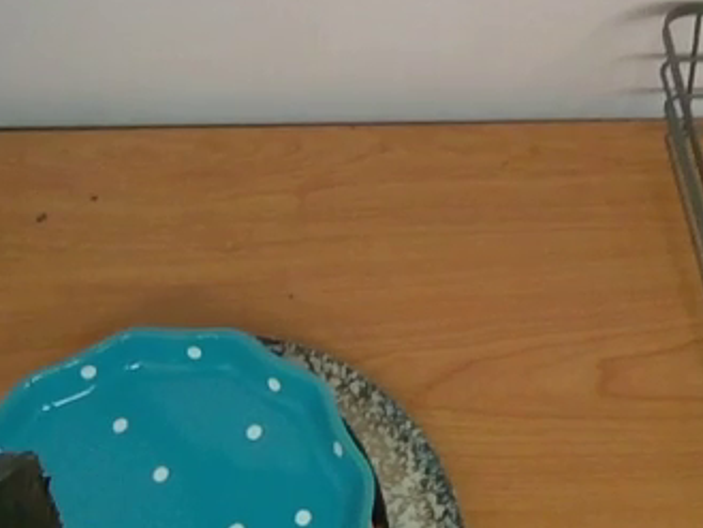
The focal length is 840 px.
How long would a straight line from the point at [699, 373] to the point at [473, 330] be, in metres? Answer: 0.131
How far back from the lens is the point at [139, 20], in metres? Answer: 0.533
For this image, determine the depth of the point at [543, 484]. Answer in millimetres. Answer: 437
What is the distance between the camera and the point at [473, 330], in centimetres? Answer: 49.0
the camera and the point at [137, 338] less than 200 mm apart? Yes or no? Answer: no
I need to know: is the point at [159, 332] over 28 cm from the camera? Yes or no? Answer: yes
